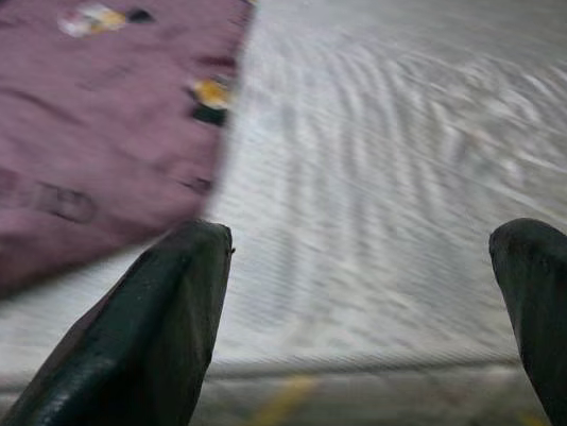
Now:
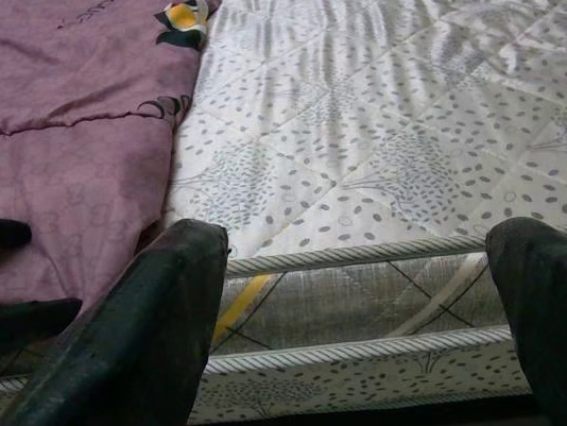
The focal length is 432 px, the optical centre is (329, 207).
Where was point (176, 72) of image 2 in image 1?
[207, 151]
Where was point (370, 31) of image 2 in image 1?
[386, 128]
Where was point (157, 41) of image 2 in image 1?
[185, 115]
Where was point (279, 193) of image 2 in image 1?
[311, 289]
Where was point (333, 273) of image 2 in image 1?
[371, 380]
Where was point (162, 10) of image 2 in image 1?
[190, 83]
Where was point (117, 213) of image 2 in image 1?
hidden
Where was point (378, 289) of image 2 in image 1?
[412, 398]
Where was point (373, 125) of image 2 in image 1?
[399, 227]
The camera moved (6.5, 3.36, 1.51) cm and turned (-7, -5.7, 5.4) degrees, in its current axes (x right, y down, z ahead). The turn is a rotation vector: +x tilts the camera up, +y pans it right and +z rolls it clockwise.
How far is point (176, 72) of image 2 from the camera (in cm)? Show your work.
In image 1: (207, 151)
Lens distortion: small
With the camera's turn undone = (207, 151) rotated by (7, 5.7, -5.4) degrees = (243, 108)
Disparity in x = 243 − 176 = 67 px
Pixels from centre = 243 − 329 = -86 px
Depth = (focal length × move right − pixels from centre × move ahead) ÷ disparity = (432 × 6.5 − (-86) × 1.51) ÷ 67 = (2808 − (-129.86)) ÷ 67 = 2937.86 ÷ 67 = 43.8 cm
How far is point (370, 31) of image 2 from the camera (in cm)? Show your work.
In image 1: (386, 128)
Lens distortion: small
With the camera's turn undone = (386, 128) rotated by (7, 5.7, -5.4) degrees = (422, 63)
Disparity in x = 422 − 370 = 52 px
Pixels from centre = 422 − 329 = 93 px
Depth = (focal length × move right − pixels from centre × move ahead) ÷ disparity = (432 × 6.5 − 93 × 1.51) ÷ 52 = (2808 − 140.43) ÷ 52 = 2667.57 ÷ 52 = 51.3 cm
